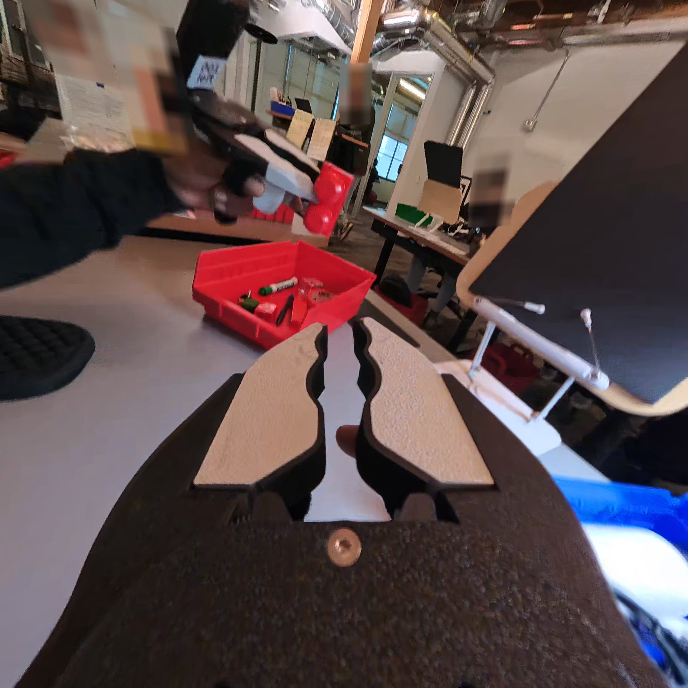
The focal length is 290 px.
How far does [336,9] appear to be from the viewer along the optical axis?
409.7 cm

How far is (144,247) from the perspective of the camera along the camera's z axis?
64.0cm

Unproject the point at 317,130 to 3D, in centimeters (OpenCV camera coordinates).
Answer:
(-23.7, -192.1, 259.4)

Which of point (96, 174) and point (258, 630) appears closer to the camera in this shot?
point (258, 630)

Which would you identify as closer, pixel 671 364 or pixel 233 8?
pixel 233 8

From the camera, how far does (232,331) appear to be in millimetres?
489

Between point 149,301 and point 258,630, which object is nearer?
point 258,630

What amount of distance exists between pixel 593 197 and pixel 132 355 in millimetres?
693

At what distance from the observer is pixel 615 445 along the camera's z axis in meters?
1.610

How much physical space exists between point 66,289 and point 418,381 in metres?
0.586

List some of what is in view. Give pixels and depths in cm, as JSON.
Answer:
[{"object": "red brick", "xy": [329, 202], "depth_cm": 28.8}, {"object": "green marker", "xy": [278, 286], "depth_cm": 63.0}, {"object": "white stand", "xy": [539, 342], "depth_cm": 41.7}, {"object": "red bin", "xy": [223, 268], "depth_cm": 50.7}]

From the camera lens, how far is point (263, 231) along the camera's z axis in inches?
32.89

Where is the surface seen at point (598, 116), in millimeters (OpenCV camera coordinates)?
(3015, -2692, 3418)

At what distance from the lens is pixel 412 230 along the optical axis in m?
2.103

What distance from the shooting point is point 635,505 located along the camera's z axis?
1.026 ft

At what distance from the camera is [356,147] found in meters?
3.314

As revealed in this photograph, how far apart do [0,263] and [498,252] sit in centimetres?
64.2

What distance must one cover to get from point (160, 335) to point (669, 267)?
68.4cm
